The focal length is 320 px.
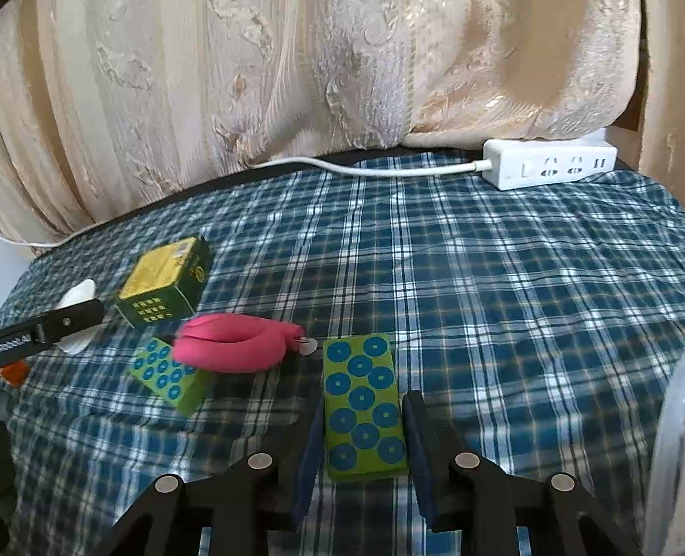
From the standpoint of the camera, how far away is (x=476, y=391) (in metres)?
0.14

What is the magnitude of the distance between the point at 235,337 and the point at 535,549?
0.16m

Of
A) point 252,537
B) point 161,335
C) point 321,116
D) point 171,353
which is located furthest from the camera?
point 321,116

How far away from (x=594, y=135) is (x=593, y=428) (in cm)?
34.1

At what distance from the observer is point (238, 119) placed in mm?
356

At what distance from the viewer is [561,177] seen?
0.892ft

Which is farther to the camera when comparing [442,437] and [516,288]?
[516,288]

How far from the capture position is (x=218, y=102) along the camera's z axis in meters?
0.34

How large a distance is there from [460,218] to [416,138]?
14.2 centimetres

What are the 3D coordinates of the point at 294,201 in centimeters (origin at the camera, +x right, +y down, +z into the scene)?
(-5.0, -7.9, 32.0)

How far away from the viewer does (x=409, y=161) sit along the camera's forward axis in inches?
13.57

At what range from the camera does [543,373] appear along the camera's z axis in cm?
13.3

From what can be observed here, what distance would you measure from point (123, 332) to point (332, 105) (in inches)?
11.89

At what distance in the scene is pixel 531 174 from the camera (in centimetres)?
26.5

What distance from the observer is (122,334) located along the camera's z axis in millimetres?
221

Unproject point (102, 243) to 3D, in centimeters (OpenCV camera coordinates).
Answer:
(-37.4, -6.6, 39.5)

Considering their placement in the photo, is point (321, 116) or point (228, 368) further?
point (321, 116)

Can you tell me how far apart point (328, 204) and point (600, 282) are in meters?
0.24

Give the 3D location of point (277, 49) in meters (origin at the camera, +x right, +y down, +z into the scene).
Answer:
(-0.078, -0.260, 0.289)

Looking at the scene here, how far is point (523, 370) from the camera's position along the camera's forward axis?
0.14 meters

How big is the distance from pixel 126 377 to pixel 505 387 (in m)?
0.24

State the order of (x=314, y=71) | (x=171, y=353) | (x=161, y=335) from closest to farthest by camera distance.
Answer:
1. (x=171, y=353)
2. (x=161, y=335)
3. (x=314, y=71)

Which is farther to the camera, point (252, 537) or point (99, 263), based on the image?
point (99, 263)
